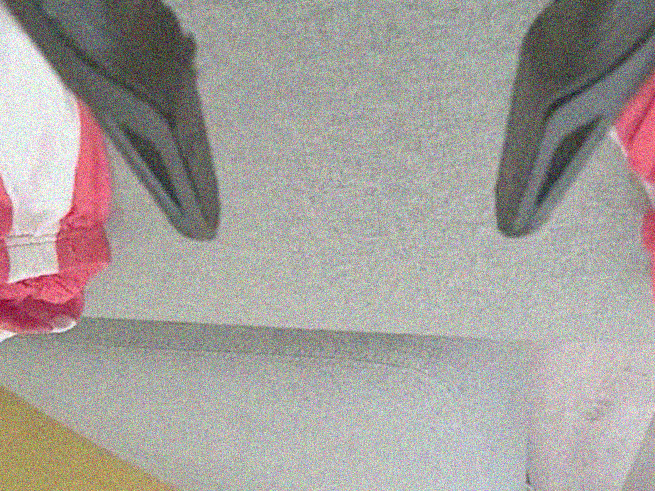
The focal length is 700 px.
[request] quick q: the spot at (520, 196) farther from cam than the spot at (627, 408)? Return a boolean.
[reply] false
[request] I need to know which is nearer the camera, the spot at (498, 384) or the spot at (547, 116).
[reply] the spot at (547, 116)
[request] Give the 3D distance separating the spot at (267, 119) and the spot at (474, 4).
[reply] roughly 8.6 cm
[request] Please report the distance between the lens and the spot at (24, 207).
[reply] roughly 27.7 cm
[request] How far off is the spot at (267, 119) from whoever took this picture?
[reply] roughly 25.1 cm
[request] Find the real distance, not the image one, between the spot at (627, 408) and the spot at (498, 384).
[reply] roughly 87.8 cm
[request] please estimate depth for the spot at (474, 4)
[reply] roughly 19.6 cm
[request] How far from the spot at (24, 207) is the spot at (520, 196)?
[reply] roughly 23.5 cm
